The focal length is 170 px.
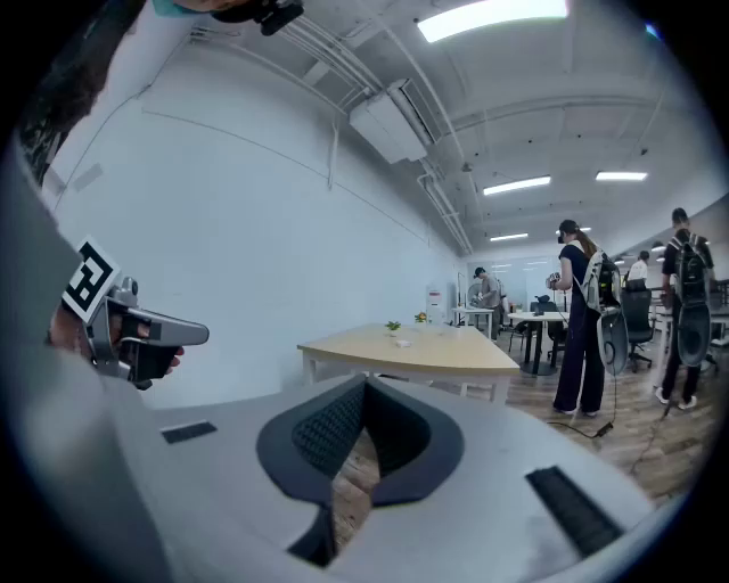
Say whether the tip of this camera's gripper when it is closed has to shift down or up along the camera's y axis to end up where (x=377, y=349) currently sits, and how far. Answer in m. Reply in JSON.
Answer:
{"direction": "down", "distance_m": 0.276}

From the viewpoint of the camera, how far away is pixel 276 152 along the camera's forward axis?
1.100 metres

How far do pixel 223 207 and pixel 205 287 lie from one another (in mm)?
507

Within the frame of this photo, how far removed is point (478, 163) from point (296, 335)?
174.37 inches

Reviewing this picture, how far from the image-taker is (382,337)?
43.84 inches

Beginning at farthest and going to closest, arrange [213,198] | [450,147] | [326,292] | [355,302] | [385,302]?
[450,147] → [385,302] → [355,302] → [326,292] → [213,198]

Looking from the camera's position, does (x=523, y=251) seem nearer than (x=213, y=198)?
No

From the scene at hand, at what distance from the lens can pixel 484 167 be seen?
9.364ft

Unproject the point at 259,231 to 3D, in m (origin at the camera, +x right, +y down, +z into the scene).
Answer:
(-0.715, -0.365, 1.032)

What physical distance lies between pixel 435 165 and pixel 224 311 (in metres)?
3.412

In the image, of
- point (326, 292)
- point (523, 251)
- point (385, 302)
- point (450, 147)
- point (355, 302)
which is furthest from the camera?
point (523, 251)

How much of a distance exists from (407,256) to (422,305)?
0.985m

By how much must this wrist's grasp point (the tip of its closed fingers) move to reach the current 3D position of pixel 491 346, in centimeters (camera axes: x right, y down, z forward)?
(67.4, 27.0, 64.5)

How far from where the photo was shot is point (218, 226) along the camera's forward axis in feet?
2.714

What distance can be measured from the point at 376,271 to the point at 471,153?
10.359 feet

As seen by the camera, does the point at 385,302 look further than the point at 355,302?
Yes

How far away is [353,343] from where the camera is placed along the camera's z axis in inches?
37.77

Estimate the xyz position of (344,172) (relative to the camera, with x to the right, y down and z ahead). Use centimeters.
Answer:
(-22.1, -126.1, 170.8)

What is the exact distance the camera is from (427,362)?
0.633 metres

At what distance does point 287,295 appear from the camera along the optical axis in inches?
46.33

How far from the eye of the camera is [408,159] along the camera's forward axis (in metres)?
2.661

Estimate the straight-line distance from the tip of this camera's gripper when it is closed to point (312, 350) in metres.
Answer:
0.838

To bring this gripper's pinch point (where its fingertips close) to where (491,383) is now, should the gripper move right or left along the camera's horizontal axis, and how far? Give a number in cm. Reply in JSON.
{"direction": "right", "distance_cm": 48.7}

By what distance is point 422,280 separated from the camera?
3143 mm

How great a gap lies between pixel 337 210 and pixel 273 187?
653mm

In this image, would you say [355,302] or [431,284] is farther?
[431,284]

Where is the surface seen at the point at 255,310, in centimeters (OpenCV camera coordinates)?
(-70.1, 16.1, 99.4)
